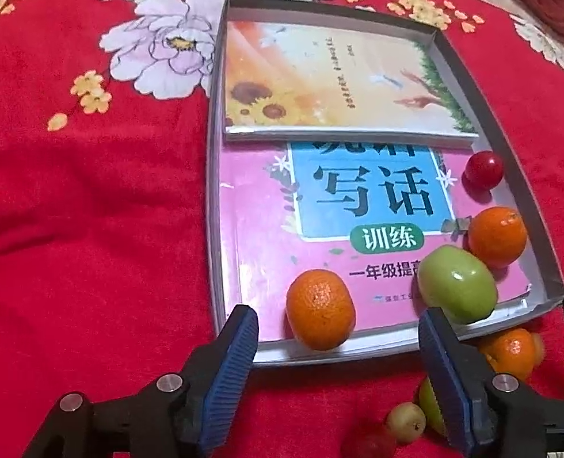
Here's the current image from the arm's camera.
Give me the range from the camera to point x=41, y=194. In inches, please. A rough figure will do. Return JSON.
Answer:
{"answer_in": 8}
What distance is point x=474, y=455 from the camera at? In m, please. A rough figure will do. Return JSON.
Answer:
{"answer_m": 0.06}
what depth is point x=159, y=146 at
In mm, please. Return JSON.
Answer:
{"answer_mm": 221}
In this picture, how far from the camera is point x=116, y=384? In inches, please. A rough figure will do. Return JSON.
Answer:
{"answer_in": 6}
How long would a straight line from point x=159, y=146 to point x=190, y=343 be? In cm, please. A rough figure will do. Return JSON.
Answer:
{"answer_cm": 13}
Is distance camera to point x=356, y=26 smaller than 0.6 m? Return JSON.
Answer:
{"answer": true}
